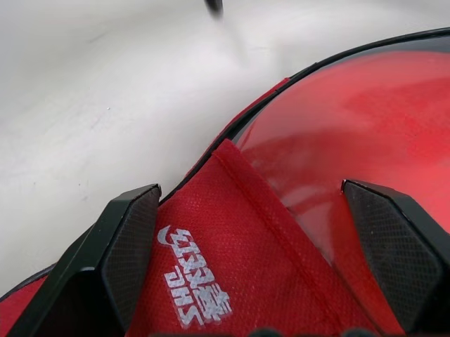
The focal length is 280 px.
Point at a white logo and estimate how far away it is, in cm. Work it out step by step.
Position in the image: (195, 280)
Opposite edges: (176, 229), (208, 321)
Apparent span = √((208 − 176)² + (321 − 229)²) = 97 px
True span ≈ 3.1 cm
Depth = focal length × true span ÷ apparent span = 280 × 3.1 ÷ 97 = 8.9 cm
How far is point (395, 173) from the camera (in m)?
0.103
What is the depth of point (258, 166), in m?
0.113
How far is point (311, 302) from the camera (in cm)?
8.5
